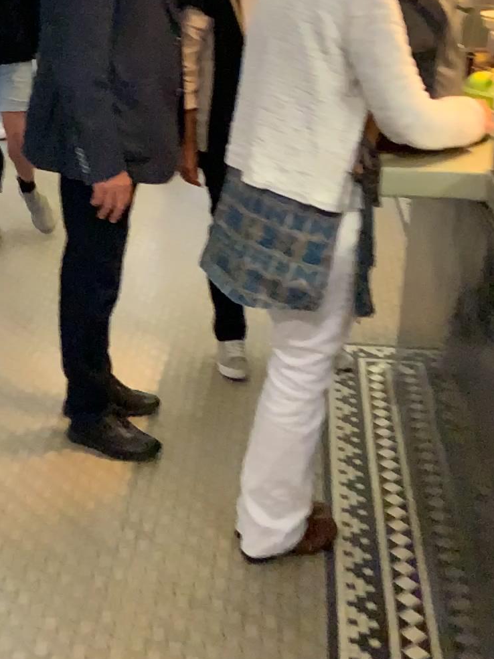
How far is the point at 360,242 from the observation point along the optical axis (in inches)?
88.0

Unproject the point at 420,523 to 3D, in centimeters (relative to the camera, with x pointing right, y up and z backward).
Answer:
(44, -49, -277)

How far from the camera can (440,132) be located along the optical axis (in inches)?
83.9

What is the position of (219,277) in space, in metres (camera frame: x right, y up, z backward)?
(-0.06, 0.11, -2.33)

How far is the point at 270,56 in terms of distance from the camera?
2.13 meters

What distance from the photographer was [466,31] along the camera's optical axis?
2267 millimetres

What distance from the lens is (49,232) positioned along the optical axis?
4.59 m

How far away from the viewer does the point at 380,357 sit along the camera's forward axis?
363 cm

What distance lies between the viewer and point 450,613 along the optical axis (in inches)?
92.3

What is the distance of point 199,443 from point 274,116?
1246 millimetres

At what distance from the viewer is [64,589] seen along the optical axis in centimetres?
244

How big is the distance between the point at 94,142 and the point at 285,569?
1.11 meters

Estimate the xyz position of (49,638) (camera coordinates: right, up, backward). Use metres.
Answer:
(-0.42, -0.66, -2.28)

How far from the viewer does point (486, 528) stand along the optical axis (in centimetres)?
187
